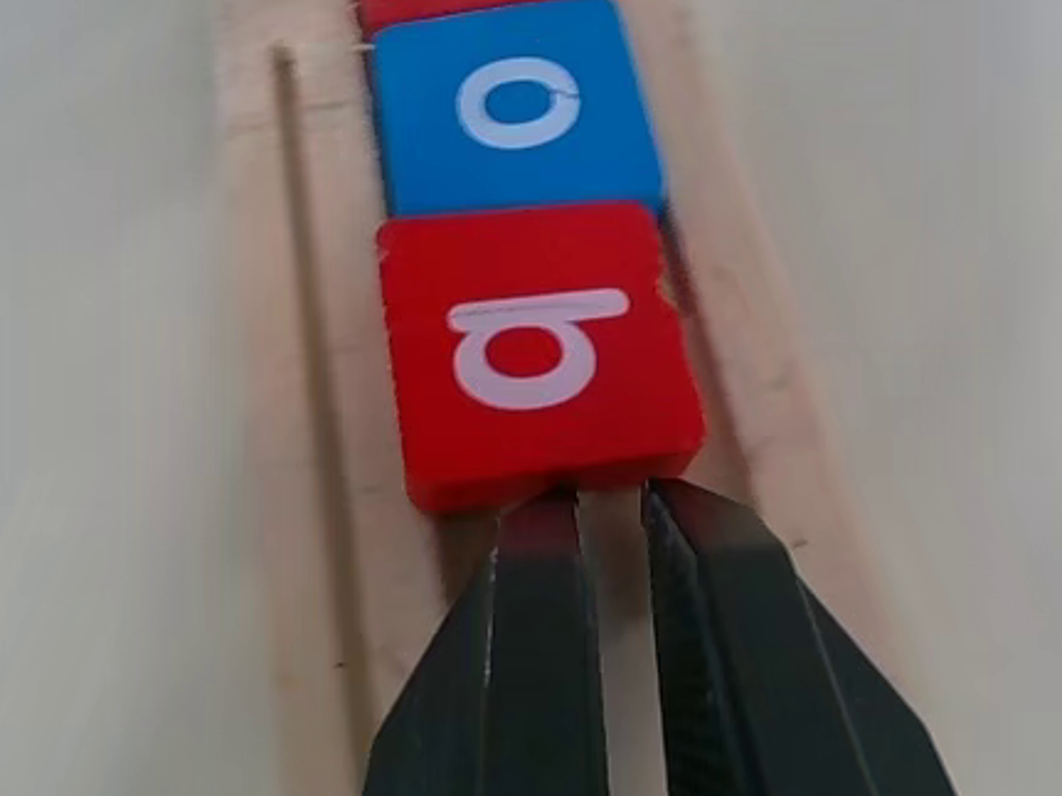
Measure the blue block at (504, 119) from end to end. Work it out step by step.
Real size ≈ 3.1 cm
Edges: (381, 137), (642, 100)
Apparent size = √((642 - 381)² + (137 - 100)²) = 264 px
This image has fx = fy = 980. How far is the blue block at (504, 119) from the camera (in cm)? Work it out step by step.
Distance = focal length × real size / apparent size = 980 × 3.1 / 264 = 11.5 cm
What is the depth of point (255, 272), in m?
0.116
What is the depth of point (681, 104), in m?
0.123
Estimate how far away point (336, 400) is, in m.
0.108
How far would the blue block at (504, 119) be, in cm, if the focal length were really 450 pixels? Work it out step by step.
Distance = focal length × real size / apparent size = 450 × 3.1 / 264 = 5.3 cm
